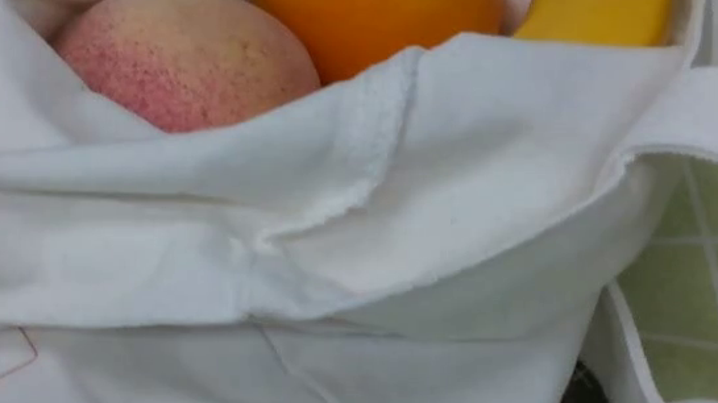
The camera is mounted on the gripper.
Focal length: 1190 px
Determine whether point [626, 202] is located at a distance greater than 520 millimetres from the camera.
no

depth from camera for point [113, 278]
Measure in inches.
8.2 inches

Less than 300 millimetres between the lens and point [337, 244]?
yes

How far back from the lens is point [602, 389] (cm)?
29.1 centimetres

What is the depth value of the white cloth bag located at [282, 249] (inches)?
8.4 inches

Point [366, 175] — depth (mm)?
215 millimetres

